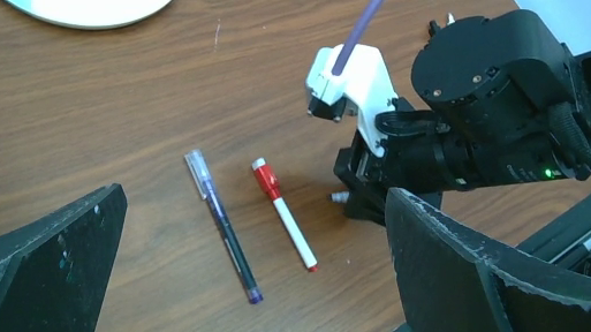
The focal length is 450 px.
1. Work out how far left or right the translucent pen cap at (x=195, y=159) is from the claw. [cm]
6.5 cm to the left, roughly.
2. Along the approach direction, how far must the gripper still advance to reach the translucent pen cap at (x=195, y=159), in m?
0.163 m from the fingertips.
